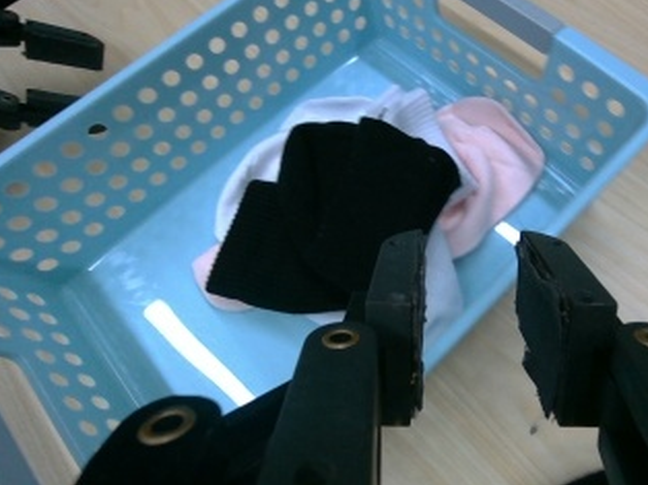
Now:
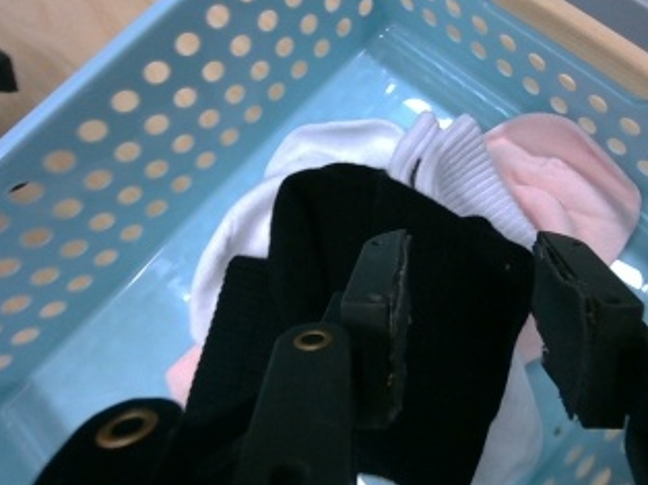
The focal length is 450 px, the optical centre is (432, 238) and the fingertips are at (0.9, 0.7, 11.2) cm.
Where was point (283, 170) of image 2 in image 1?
[292, 129]
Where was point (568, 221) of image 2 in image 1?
[490, 168]
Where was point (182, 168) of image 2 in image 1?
[221, 119]
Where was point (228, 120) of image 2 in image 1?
[256, 90]
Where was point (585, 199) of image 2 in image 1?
[503, 153]
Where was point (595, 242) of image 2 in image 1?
[510, 183]
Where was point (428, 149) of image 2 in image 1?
[392, 104]
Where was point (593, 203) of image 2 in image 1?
[509, 156]
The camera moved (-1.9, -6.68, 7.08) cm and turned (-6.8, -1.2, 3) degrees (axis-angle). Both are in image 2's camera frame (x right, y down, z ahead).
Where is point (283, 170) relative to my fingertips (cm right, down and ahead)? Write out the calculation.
Same point in image 1: (292, 129)
Lens distortion: small
With the camera's turn undone = (292, 129) rotated by (6.8, 1.2, -3) degrees = (290, 79)
Parallax in y = 79 − 170 = -91 px
Pixels from centre = 79 − 238 = -159 px
Depth = (focal length × move down − pixels from centre × move ahead) / parallax = (450 × (-6.68) − (-159) × 7.08) / (-91) = (-3006 − (-1125.72)) / (-91) = -1880.28 / (-91) = 20.7 cm
Right of the camera = (x − centre x) × depth / focal length = (283 − 432) × 20.7 / 450 = -6.9 cm
Down from the camera = (y − centre y) × depth / focal length = (170 − 238) × 20.7 / 450 = -3.1 cm
Offset = (right, down, depth) − fingertips = (-6.9, -3.1, 20.7) − (0.9, 0.7, 11.2) = (-7.8, -3.8, 9.5) cm
Would the fingertips close on that exact spot? no
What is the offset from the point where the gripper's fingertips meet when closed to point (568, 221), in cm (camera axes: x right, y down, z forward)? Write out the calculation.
Same point in image 1: (490, 168)
Lens distortion: small
With the camera's turn undone = (490, 168) rotated by (6.8, 1.2, -3) degrees = (496, 108)
Parallax in y = 108 − 221 = -113 px
Pixels from centre = 108 − 238 = -130 px
Depth = (focal length × move down − pixels from centre × move ahead) / parallax = (450 × (-6.68) − (-130) × 7.08) / (-113) = (-3006 − (-920.4)) / (-113) = -2085.6 / (-113) = 18.5 cm
Right of the camera = (x − centre x) × depth / focal length = (568 − 432) × 18.5 / 450 = 5.6 cm
Down from the camera = (y − centre y) × depth / focal length = (221 − 238) × 18.5 / 450 = -0.7 cm
Offset = (right, down, depth) − fingertips = (5.6, -0.7, 18.5) − (0.9, 0.7, 11.2) = (4.7, -1.4, 7.3) cm
Would the fingertips close on that exact spot? no
